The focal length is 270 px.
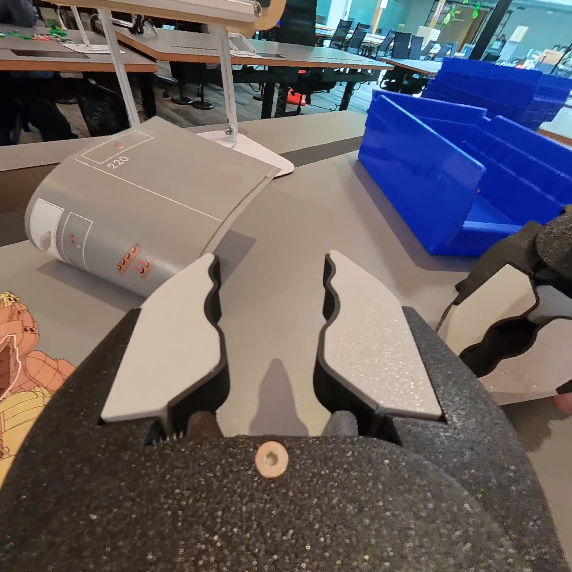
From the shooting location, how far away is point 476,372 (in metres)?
0.177

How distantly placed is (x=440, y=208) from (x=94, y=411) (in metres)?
0.329

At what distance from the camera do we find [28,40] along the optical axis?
1.116 m

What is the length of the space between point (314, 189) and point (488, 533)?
37.4 centimetres

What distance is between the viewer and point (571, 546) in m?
0.154

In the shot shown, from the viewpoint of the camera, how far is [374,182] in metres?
0.426

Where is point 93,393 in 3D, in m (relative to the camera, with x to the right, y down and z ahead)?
(-0.046, 0.026, 0.064)

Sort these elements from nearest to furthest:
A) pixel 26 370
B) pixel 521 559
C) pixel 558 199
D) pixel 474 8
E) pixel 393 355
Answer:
pixel 521 559
pixel 393 355
pixel 26 370
pixel 558 199
pixel 474 8

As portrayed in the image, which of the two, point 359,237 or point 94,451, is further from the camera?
point 359,237

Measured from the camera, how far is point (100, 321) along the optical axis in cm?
17.6

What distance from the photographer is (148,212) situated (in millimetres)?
166

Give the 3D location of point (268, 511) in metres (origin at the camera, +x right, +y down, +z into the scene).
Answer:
(-0.003, 0.036, 0.045)

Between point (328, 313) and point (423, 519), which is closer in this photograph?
point (423, 519)

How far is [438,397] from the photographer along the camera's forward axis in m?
0.067

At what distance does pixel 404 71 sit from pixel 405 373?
4.817 meters

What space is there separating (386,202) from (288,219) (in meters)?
0.165

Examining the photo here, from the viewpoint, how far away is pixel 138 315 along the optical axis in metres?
0.086

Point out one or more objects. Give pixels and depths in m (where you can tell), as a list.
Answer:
- white tablet stand (231,140)
- open building-brick instruction booklet (147,203): 0.168 m
- wood-framed dark panel (266,4): 0.340 m
- dark structural column (500,4): 1.059 m
